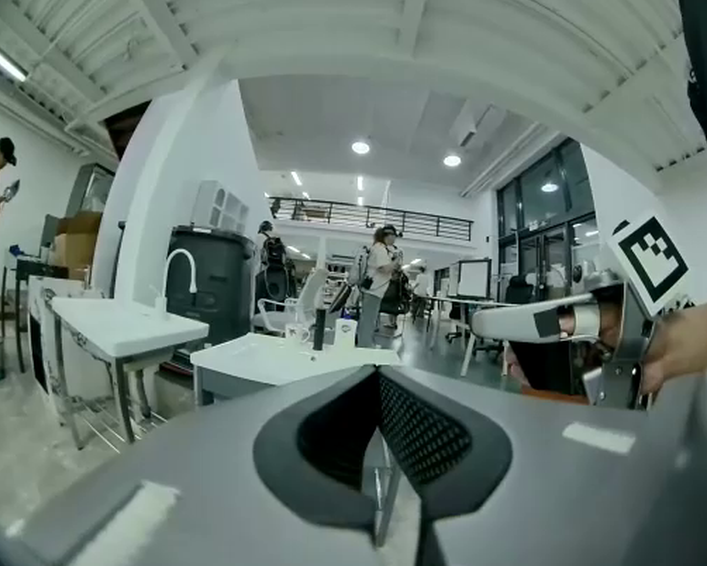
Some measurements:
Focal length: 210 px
Q: Please tell me the depth of the surface at (x=482, y=361) as seen from the camera.
A) 223 centimeters B) 141 centimeters C) 90 centimeters
A: A
Q: Let me know the depth of the surface at (x=411, y=130).
A) 137 centimeters B) 479 centimeters C) 316 centimeters D) 208 centimeters
A: B
Q: Work out which of the surface at (x=288, y=96) and the surface at (x=293, y=148) is closer to the camera.
A) the surface at (x=293, y=148) B) the surface at (x=288, y=96)
A: B
